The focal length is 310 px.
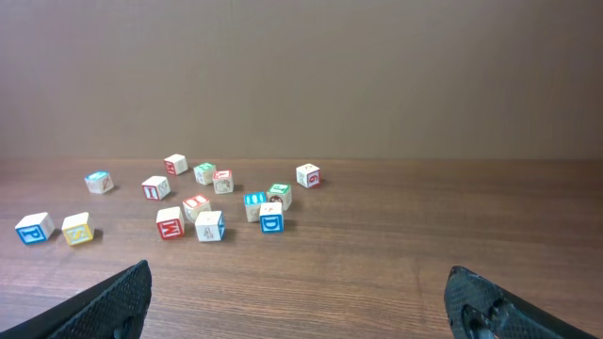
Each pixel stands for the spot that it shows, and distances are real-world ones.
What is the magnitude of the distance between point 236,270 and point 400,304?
0.607 feet

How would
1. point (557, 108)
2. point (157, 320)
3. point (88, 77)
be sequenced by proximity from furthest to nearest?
point (88, 77), point (557, 108), point (157, 320)

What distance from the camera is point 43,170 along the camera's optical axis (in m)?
0.674

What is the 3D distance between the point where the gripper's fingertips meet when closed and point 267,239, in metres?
0.323

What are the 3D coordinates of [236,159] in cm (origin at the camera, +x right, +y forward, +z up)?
(-13.3, 66.2, 1.9)

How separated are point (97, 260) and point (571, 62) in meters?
0.773

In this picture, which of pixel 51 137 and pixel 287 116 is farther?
pixel 51 137

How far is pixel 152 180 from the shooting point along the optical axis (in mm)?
527

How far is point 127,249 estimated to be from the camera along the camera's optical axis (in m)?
0.409

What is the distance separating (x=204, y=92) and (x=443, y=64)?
0.448m

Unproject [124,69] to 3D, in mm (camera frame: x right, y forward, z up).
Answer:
(-352, 615, 201)

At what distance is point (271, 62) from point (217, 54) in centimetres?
10.6

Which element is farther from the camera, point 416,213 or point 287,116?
point 287,116

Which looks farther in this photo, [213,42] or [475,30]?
[213,42]

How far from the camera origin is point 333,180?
1.814 feet

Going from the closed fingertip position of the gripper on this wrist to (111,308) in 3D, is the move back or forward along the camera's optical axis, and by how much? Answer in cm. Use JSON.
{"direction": "back", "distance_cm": 2.0}

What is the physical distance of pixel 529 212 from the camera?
0.431m

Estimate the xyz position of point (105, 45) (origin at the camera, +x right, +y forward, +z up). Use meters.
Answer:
(-0.381, 0.598, 0.243)

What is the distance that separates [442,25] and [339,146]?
27.4cm

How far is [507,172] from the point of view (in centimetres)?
53.7

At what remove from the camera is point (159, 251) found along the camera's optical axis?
0.400 metres

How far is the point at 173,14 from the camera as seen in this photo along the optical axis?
0.554m

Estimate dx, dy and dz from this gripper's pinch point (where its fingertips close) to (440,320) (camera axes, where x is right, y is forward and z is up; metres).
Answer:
(0.133, 0.190, -0.108)

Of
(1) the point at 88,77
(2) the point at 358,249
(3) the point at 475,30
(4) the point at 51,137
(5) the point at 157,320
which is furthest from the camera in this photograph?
(4) the point at 51,137

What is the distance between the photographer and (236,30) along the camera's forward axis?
55.1cm

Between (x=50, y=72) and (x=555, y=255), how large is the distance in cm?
92.6

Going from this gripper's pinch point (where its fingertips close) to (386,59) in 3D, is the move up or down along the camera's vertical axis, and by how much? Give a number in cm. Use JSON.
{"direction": "up", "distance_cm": 22.6}
